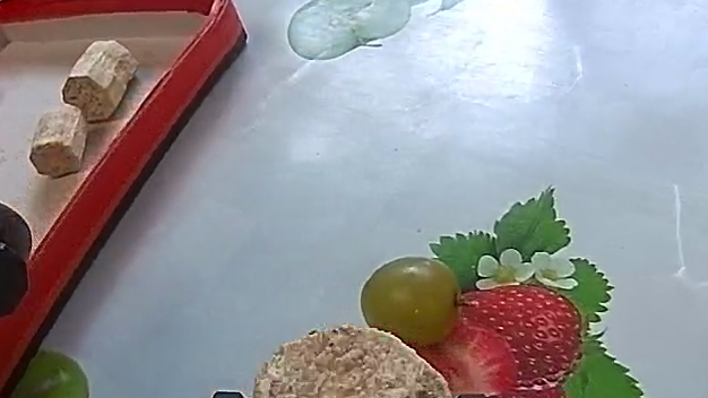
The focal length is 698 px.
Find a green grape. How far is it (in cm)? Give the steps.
Location: (410, 298)
Edge pixels: (369, 275), (456, 317)
Apparent span = √((456 − 369)² + (317 − 275)²) = 97 px
Physical span ≈ 2.7 cm
Distance from the camera = focal length × physical span ÷ apparent span = 698 × 2.7 ÷ 97 = 19.4 cm
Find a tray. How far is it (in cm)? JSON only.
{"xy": [147, 135], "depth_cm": 26.9}
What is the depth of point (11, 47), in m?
0.40
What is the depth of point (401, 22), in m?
0.30
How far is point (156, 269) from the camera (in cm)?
24.7
